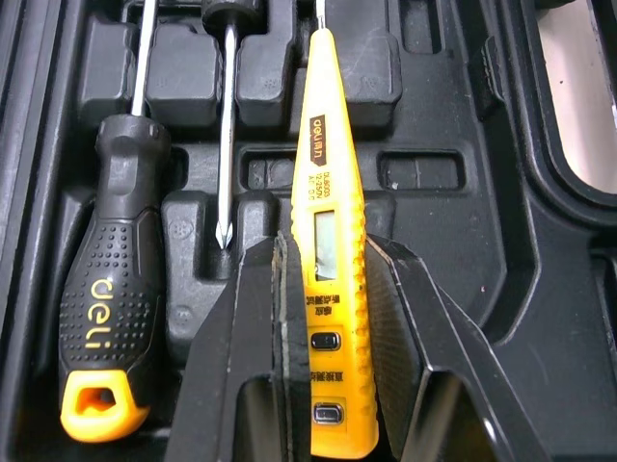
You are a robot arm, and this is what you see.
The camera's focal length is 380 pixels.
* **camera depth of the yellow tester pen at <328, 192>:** 9.9 cm
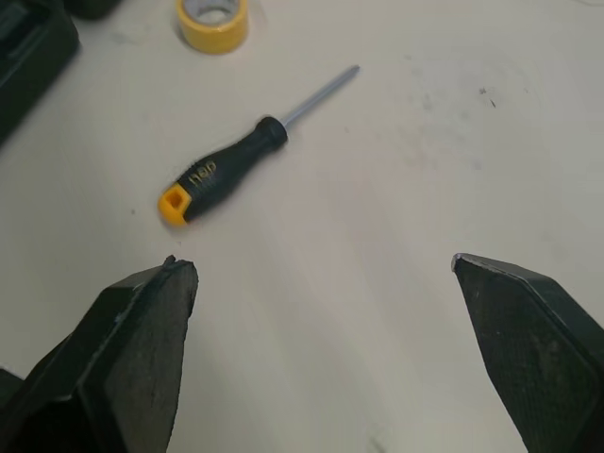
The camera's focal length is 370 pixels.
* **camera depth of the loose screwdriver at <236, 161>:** 20.5 cm
